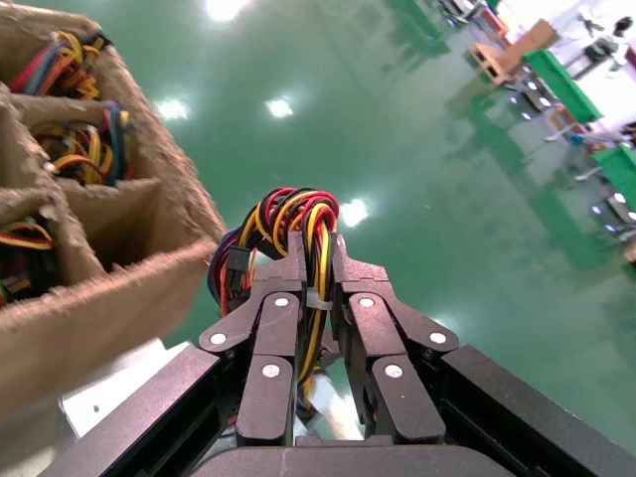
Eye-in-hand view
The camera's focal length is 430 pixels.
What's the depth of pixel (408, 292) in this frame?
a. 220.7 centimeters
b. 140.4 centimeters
a
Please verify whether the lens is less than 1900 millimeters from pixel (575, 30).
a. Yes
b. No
b
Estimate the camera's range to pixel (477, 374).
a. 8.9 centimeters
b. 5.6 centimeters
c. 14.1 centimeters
a
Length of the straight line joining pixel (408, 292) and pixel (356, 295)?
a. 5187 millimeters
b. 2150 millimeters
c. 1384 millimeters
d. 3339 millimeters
b
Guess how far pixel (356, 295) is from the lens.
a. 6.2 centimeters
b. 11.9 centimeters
b
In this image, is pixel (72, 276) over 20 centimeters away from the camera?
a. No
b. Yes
b
